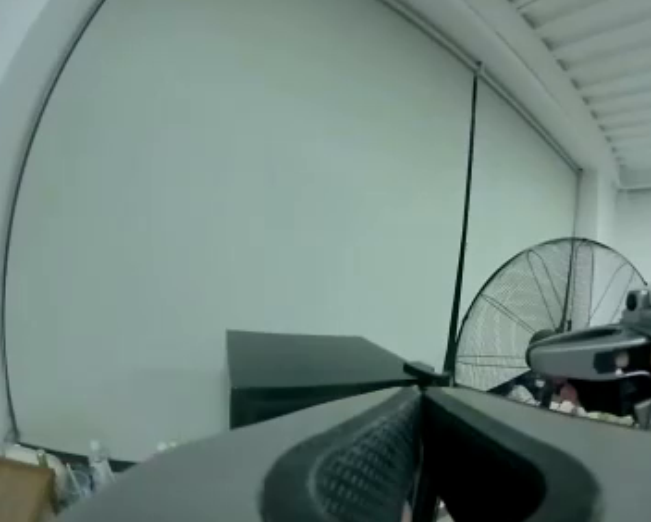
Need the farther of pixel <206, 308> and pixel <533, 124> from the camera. Between pixel <206, 308> and pixel <533, 124>, the greater distance from the camera belongs to pixel <533, 124>.
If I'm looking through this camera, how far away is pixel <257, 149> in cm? Looking through the camera, pixel <257, 149> is about 95cm away.
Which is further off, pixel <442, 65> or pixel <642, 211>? Of the two, pixel <442, 65> and pixel <642, 211>, the farther is pixel <642, 211>.
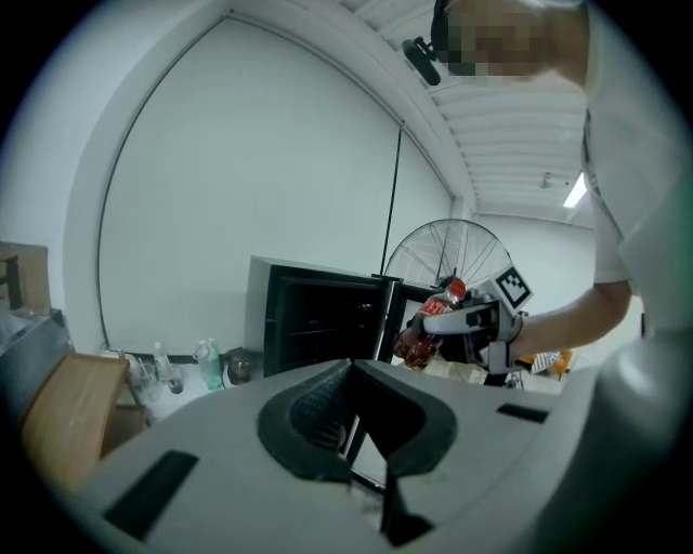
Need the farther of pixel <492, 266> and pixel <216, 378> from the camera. Between pixel <492, 266> and pixel <216, 378>, the greater distance from the camera belongs to pixel <492, 266>.
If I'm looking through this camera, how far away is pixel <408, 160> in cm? Looking through the camera, pixel <408, 160> is about 144cm away.
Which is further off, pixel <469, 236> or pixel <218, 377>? Of the two, pixel <469, 236> and pixel <218, 377>, the farther is pixel <469, 236>.
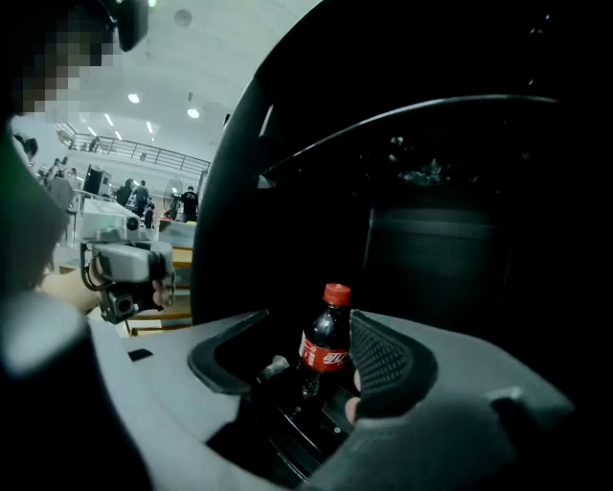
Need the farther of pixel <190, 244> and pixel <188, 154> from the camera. Between pixel <190, 244> and pixel <188, 154>, the greater distance from the camera belongs to pixel <188, 154>.
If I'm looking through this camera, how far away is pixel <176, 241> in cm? Looking through the camera, pixel <176, 241> is about 61cm away.
